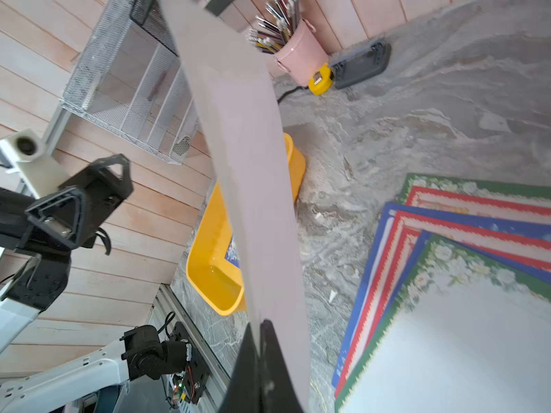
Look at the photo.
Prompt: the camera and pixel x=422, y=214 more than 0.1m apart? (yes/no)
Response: yes

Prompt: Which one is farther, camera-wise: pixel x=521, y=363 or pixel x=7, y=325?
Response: pixel x=7, y=325

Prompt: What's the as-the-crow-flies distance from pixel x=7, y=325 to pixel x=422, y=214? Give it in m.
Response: 0.601

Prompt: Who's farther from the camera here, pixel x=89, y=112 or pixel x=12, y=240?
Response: pixel x=89, y=112

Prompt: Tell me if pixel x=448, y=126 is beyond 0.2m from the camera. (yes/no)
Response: yes

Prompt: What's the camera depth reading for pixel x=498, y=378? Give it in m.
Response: 0.231

